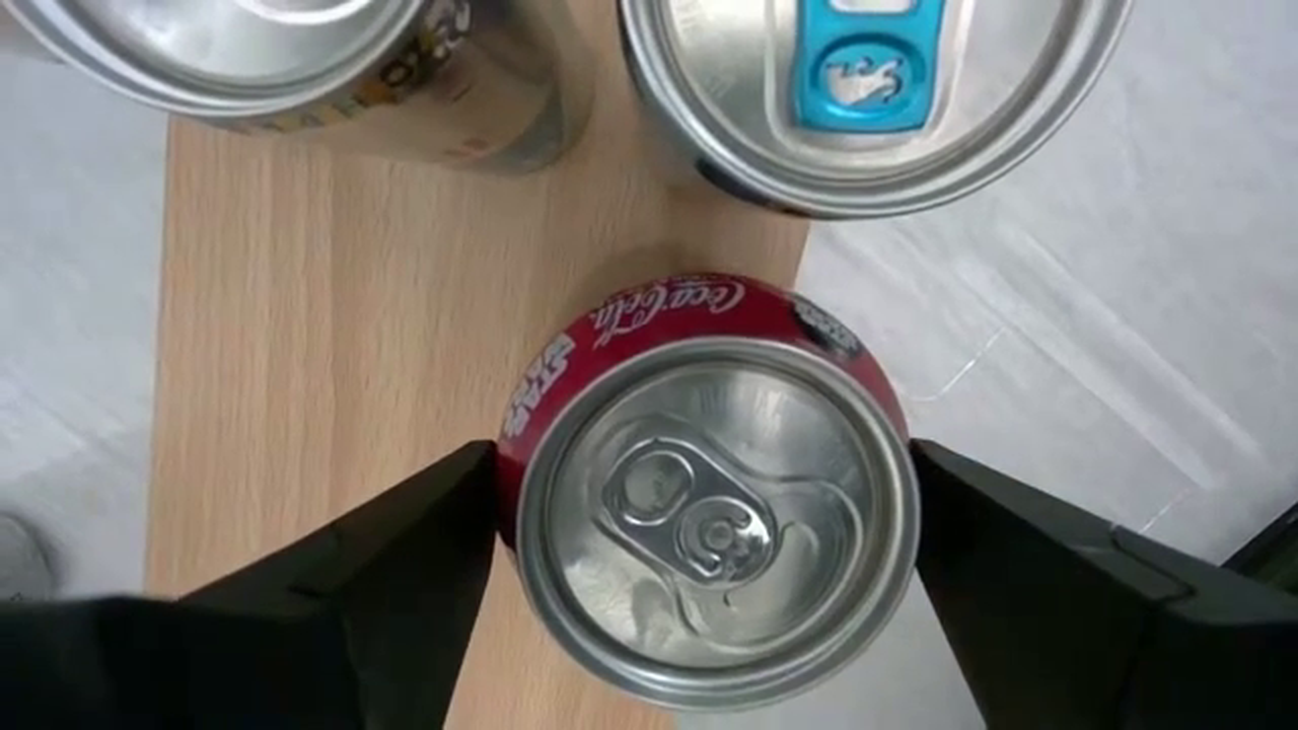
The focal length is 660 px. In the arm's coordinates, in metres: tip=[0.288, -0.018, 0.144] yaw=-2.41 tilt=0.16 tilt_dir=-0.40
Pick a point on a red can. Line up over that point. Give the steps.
Red can: pixel (700, 516)
Spot straight below the gripper: (712, 476)
Offset right in the image ≈ -0.002 m
Offset up in the image ≈ 0.001 m
Image right, in the arm's axes = (cos(yaw), sin(yaw)) = (cos(-2.41), sin(-2.41)) = (-0.744, -0.668)
Image up, in the arm's axes = (-sin(yaw), cos(yaw)) = (0.668, -0.744)
Move = offset right · image right + offset up · image up = -0.002 · (-0.744, -0.668) + 0.001 · (0.668, -0.744) = (0.002, 0.001) m
Target = tip + move = (0.288, -0.018) + (0.002, 0.001) = (0.290, -0.017) m
Length of the move = √(0.002² + 0.001²) = 0.002 m
Lined up already (within 0.02 m)? 0.002 < 0.02, so yes
